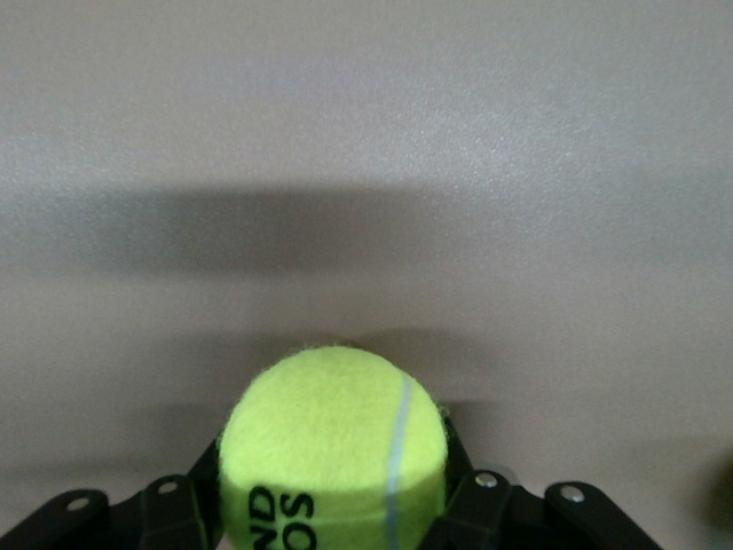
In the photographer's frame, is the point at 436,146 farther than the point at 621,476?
No

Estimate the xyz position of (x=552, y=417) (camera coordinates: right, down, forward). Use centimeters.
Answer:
(6.6, 5.1, 15.9)

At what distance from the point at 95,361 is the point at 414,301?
0.12 metres

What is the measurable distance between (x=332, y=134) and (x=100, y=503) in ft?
0.39

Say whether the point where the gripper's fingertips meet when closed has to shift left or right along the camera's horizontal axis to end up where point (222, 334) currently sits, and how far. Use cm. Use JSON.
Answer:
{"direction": "left", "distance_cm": 4.1}

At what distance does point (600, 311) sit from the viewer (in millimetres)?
152

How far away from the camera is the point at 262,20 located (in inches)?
5.38

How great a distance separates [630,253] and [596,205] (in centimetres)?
2.1

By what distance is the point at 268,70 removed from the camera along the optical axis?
139 millimetres

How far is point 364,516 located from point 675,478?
0.429 feet

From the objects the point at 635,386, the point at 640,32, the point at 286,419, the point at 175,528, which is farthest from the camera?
the point at 635,386

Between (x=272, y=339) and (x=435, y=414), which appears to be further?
(x=272, y=339)

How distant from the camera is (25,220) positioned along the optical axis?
149 millimetres

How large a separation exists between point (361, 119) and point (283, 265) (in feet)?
0.18

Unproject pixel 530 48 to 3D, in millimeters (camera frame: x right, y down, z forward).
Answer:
(51, -71, 137)

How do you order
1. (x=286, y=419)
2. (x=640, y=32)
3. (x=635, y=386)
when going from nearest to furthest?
(x=286, y=419), (x=640, y=32), (x=635, y=386)

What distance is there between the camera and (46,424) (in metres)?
0.16

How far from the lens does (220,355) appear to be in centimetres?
15.7

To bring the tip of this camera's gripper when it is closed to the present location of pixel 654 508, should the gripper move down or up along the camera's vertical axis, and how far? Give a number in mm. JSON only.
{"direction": "down", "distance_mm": 27}

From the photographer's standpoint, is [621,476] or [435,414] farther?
[621,476]

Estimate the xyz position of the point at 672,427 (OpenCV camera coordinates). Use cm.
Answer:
(11.0, 5.5, 15.9)

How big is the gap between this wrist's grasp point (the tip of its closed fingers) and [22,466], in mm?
120

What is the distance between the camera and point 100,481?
16.6 cm

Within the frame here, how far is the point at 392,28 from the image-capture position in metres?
0.14

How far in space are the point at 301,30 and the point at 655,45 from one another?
0.362ft

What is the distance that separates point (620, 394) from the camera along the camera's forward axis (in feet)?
0.52

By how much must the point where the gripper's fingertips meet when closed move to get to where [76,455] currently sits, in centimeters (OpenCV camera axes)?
(-9.9, 0.7, 0.1)
